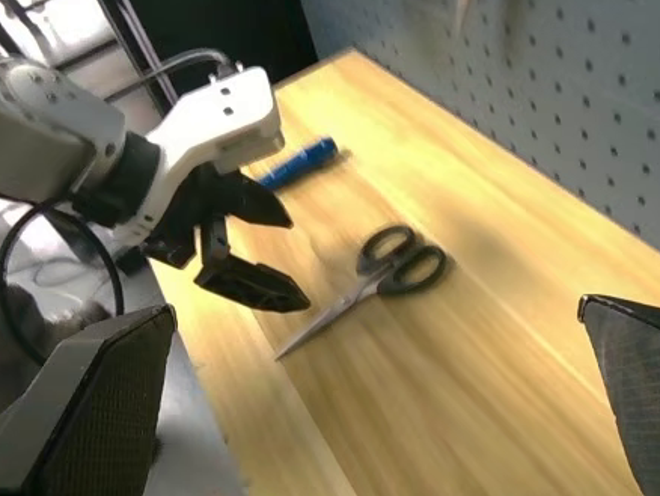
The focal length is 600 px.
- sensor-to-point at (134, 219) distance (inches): 13.1
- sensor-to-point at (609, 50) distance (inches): 12.8
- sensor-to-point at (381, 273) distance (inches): 15.9
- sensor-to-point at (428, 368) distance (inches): 13.5
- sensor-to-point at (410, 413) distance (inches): 12.8
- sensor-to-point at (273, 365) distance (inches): 14.8
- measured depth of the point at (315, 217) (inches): 18.4
